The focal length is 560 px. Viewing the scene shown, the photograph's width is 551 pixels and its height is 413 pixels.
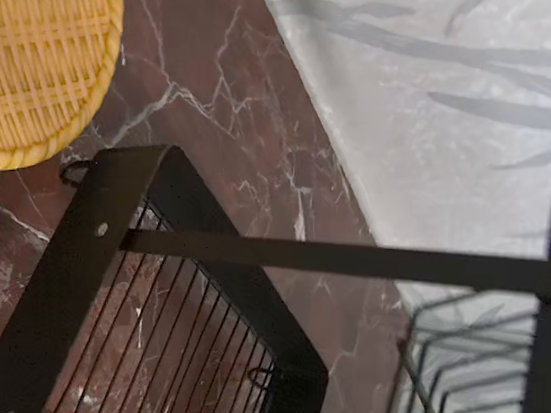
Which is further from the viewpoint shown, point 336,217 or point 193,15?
point 336,217

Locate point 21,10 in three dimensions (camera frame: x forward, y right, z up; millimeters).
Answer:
(279, -131, 96)

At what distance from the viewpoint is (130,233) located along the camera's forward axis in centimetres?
26.5

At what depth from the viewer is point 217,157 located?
45.7cm

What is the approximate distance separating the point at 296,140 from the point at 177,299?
0.220 meters

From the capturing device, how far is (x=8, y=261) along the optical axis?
0.923 ft

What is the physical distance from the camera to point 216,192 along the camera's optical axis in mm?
458

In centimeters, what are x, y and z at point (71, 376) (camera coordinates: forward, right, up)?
(32.2, -12.3, -9.7)

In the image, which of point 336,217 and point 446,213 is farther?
point 446,213

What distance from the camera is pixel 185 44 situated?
0.417 meters

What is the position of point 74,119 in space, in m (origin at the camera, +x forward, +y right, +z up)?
(0.295, -0.108, 0.045)

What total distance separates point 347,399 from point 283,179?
1.009 ft

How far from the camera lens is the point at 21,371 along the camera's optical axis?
0.229 m

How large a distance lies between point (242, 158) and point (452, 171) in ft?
0.974

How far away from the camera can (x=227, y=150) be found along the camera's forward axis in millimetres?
469

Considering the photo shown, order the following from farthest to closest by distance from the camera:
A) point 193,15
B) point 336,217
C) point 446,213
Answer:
point 446,213 > point 336,217 > point 193,15

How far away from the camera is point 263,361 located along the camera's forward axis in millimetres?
529

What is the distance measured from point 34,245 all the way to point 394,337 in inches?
26.03

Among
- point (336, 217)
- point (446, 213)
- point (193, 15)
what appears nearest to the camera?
point (193, 15)

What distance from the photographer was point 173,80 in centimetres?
40.6

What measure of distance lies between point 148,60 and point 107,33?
62 millimetres

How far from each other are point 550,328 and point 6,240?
237 mm
